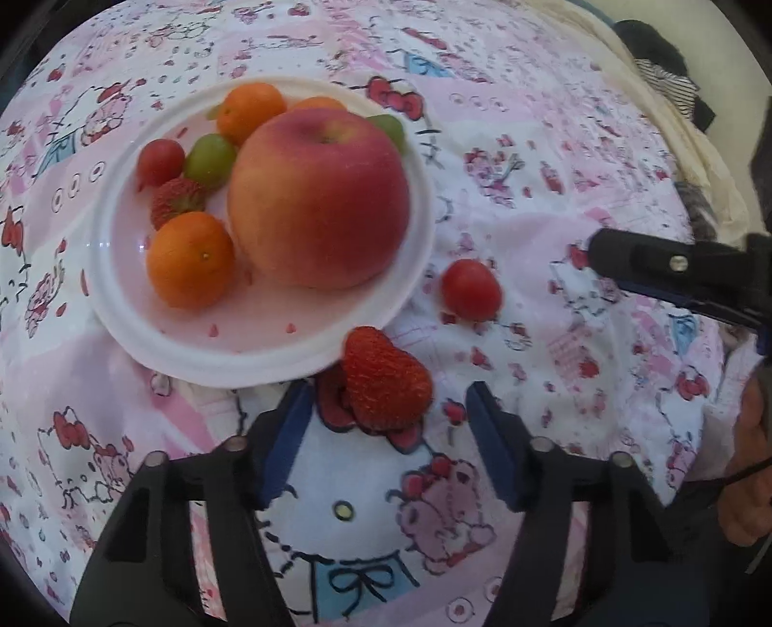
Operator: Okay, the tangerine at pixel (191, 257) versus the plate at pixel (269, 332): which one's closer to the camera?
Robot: The tangerine.
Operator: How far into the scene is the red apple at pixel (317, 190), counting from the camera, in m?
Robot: Roughly 0.088 m.
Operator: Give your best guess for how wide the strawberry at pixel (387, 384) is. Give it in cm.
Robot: Roughly 3.2 cm.
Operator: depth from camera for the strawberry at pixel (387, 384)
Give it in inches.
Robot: Roughly 4.2 in.
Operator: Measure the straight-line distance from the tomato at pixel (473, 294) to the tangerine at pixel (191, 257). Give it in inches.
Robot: Roughly 5.1 in.
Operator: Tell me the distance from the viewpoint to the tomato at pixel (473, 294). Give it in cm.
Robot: Roughly 14.2 cm.
